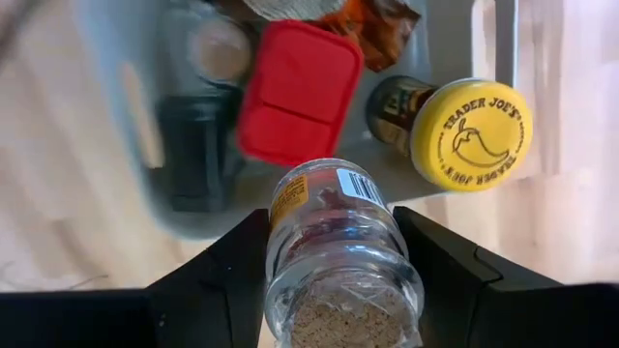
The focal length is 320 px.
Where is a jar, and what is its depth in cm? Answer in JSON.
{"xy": [342, 275], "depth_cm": 6.4}
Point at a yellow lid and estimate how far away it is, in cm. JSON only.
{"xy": [474, 122], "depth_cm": 13.0}
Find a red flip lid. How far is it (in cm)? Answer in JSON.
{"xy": [304, 81], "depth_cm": 14.5}
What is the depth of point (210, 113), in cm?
22.6
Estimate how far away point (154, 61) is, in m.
0.213
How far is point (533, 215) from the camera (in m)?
0.272
